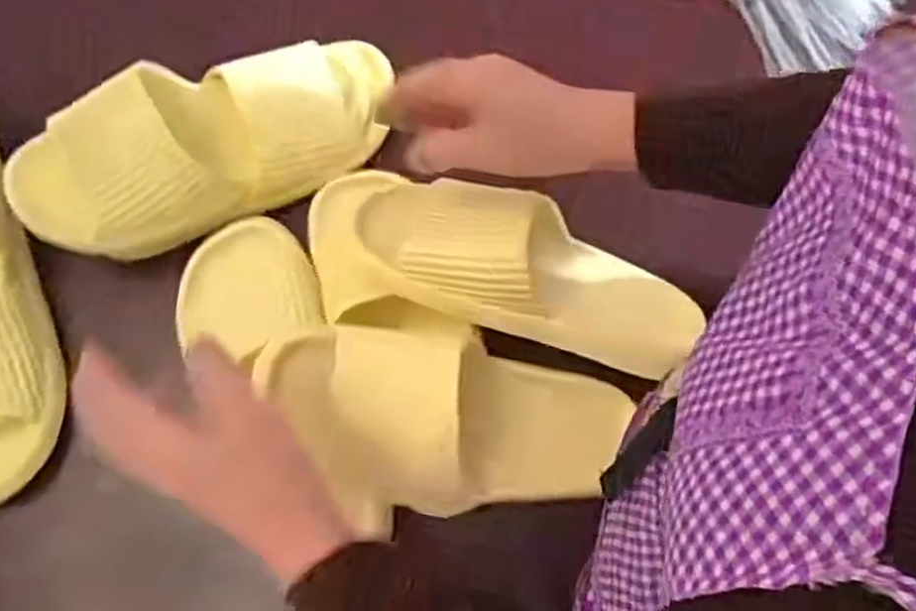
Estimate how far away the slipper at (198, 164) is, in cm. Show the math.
Edge pixels: (12, 211), (389, 64)
Actual size across the line of sight ≈ 28.9 cm
Size in pixels = √((389 - 12)² + (211 - 64)²) = 405 px
Focal length ≈ 790 px
Depth = focal length · actual size / size in pixels = 790 · 28.9 / 405 = 56.4 cm
